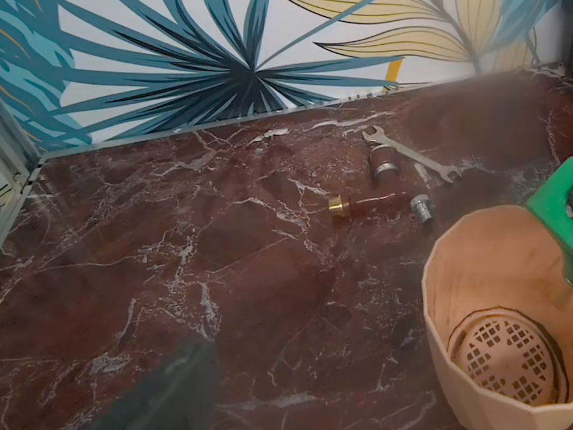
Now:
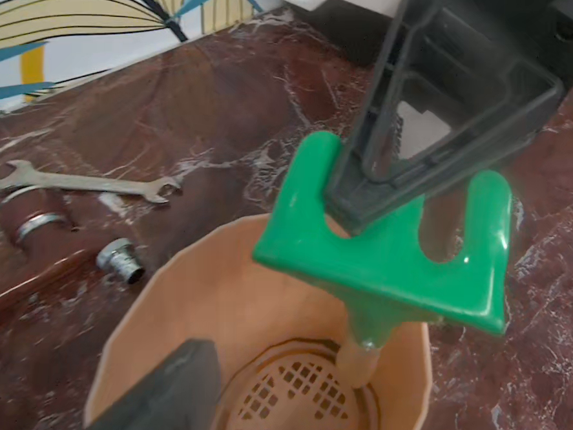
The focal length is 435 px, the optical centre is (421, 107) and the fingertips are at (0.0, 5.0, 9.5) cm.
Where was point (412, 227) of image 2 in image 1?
out of view
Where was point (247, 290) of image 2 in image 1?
[502, 252]
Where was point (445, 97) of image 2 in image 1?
out of view
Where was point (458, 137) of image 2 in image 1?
out of view
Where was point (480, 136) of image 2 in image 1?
out of view
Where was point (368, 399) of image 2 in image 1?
[563, 378]
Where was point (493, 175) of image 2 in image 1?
out of view
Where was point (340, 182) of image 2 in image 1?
out of view
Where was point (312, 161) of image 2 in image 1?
[570, 171]
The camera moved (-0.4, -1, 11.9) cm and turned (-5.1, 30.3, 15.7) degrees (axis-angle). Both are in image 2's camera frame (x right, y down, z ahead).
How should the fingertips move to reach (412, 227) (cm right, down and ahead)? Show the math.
Same point in image 1: out of view, so can't triangulate
Depth by eye ≈ 13.4 cm
Right of the camera ≈ -0.3 cm
Down from the camera ≈ 3.4 cm
Offset = (right, down, depth) - fingertips = (-0.3, 3.4, 13.4) - (0.0, 5.0, 9.5) = (-0.3, -1.6, 3.9) cm
Between the fingers? no
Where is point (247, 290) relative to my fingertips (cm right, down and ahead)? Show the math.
Same point in image 1: (502, 252)
Lens distortion: small
With the camera's turn undone = (502, 252) rotated by (5.1, -30.3, -15.7) degrees = (301, 217)
Disparity in y = 217 - 290 = -73 px
Pixels from centre = 217 - 107 = 110 px
Depth = (focal length × move down - pixels from centre × move ahead) / disparity = (435 × (-1) - 110 × 11.9) / (-73) = (-435 - 1309) / (-73) = -1744 / (-73) = 23.9 cm
Right of the camera ≈ -9.5 cm
Down from the camera ≈ 9.3 cm
Offset = (right, down, depth) - fingertips = (-9.5, 9.3, 23.9) - (0.0, 5.0, 9.5) = (-9.5, 4.3, 14.4) cm
Between the fingers? no
